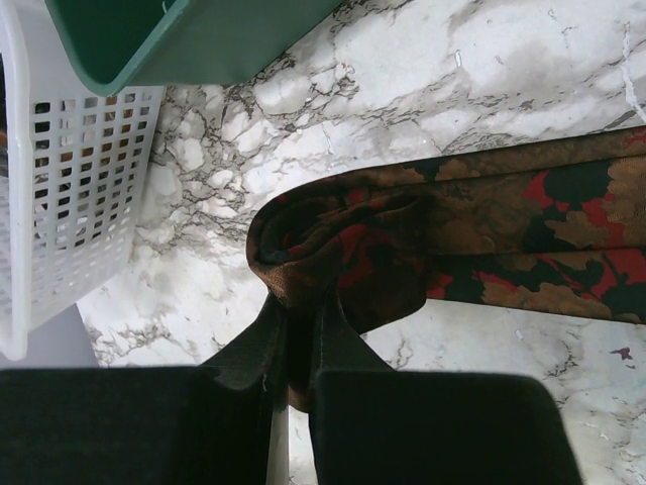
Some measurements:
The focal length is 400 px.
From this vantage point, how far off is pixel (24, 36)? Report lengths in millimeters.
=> 164 millimetres.
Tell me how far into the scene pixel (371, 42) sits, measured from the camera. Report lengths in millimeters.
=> 183 millimetres.
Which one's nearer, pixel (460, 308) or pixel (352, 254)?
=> Pixel (352, 254).
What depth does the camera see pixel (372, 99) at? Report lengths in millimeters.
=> 190 millimetres.
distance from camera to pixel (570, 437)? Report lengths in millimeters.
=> 178 millimetres.
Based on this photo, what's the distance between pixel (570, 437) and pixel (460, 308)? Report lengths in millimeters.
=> 74 millimetres.
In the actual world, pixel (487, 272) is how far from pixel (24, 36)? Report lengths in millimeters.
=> 220 millimetres.
